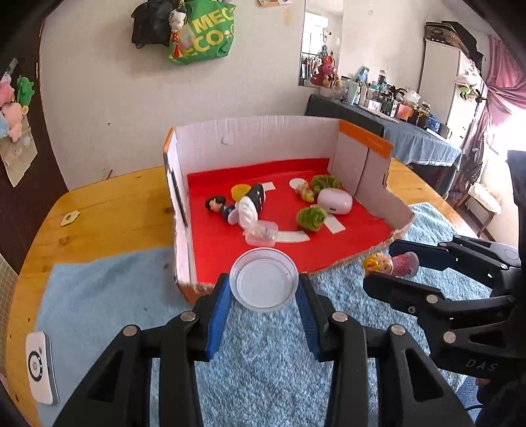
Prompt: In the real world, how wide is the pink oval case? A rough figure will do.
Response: I'd estimate 51 mm.

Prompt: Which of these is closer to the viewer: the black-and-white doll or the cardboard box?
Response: Should be the black-and-white doll.

